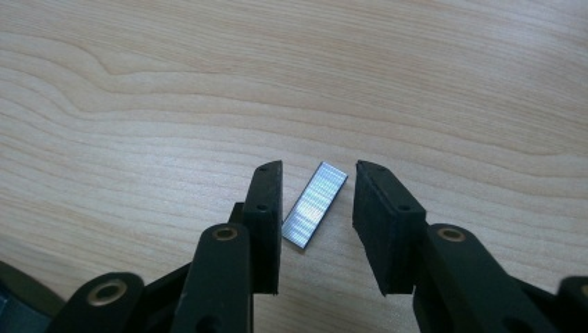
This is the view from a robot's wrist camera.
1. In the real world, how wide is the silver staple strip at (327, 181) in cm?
1.2 cm
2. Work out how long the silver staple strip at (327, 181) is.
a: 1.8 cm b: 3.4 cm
b: 3.4 cm
